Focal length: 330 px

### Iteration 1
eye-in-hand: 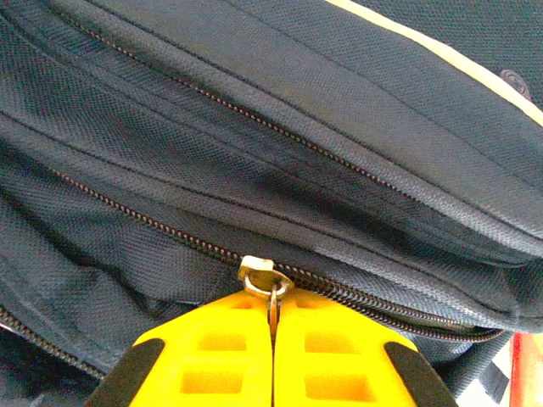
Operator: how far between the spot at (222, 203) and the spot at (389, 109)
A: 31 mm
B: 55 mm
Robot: B
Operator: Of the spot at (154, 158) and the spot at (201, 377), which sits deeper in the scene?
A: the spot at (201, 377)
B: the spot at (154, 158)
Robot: B
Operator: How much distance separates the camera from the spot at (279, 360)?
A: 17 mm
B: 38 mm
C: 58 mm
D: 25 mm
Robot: C
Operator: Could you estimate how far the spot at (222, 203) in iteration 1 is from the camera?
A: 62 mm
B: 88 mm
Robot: B
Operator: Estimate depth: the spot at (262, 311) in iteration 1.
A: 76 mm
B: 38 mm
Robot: A

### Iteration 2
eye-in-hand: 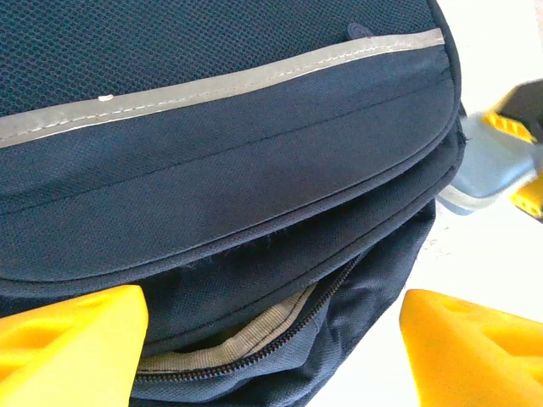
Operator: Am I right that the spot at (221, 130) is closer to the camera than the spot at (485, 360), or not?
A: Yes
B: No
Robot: B
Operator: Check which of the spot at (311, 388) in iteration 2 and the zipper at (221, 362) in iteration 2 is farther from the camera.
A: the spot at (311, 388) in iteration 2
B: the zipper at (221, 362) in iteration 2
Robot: A
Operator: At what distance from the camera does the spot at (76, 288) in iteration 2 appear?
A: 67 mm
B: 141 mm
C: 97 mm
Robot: C
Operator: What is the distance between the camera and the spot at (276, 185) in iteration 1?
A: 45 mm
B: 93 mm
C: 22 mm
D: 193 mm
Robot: B
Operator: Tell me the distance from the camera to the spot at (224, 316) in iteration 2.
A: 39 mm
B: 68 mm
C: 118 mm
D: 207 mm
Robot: C
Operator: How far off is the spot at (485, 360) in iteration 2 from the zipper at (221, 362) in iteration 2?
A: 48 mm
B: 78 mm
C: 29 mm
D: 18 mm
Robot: B
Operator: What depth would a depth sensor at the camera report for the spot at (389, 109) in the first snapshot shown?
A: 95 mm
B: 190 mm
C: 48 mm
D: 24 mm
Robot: A
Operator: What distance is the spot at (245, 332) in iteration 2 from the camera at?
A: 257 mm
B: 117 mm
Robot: B
